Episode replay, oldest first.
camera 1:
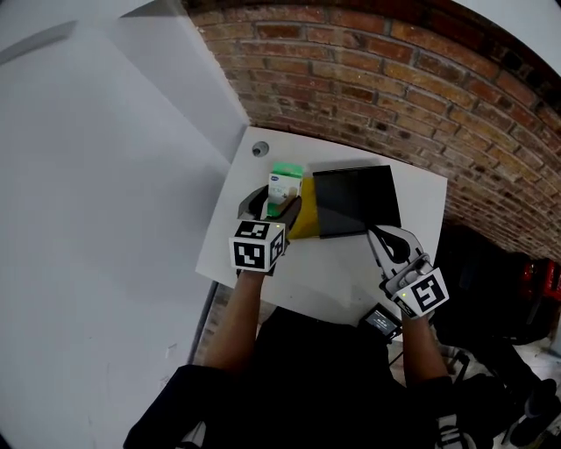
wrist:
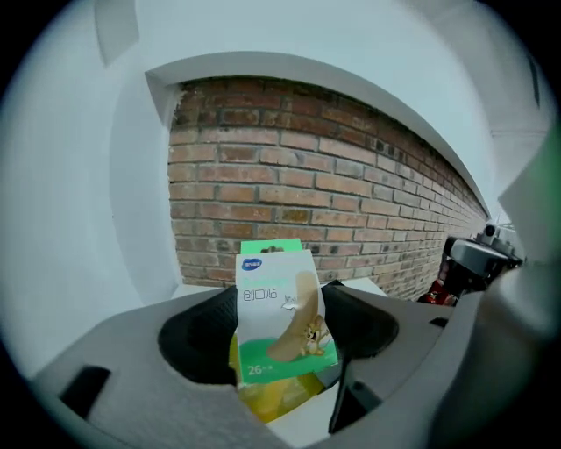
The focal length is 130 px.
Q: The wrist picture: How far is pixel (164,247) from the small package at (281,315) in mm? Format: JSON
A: {"result_mm": 476}
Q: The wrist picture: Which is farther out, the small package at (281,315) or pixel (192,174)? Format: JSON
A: {"result": "pixel (192,174)"}
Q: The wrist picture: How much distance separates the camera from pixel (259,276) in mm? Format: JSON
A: {"result_mm": 99}
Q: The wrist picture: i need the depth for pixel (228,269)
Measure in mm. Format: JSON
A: {"result_mm": 454}
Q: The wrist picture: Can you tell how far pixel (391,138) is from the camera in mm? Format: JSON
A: {"result_mm": 393}
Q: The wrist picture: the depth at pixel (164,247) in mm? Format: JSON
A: {"result_mm": 364}
